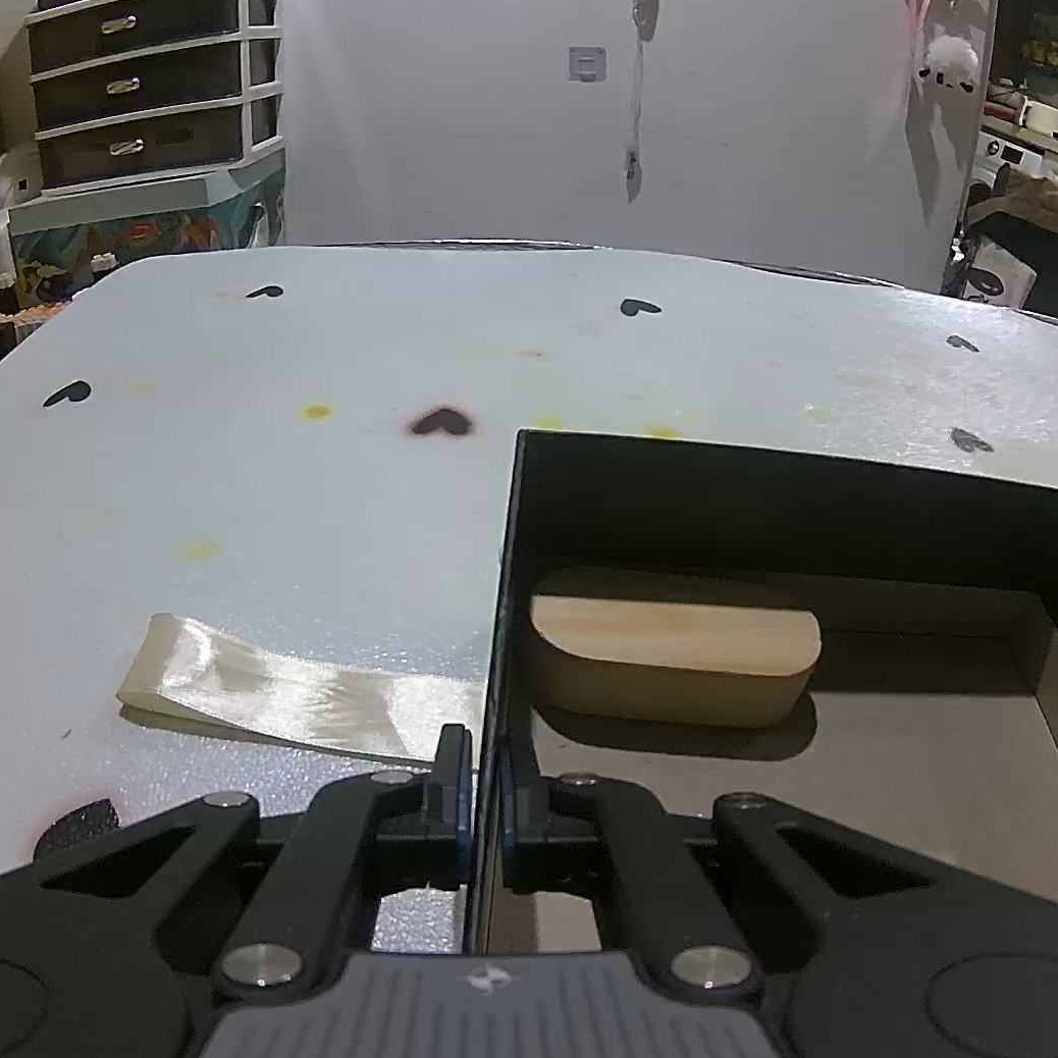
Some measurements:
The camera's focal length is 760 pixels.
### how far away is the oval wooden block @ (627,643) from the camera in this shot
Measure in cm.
20.9 cm

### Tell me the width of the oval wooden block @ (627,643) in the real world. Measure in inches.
1.7 in

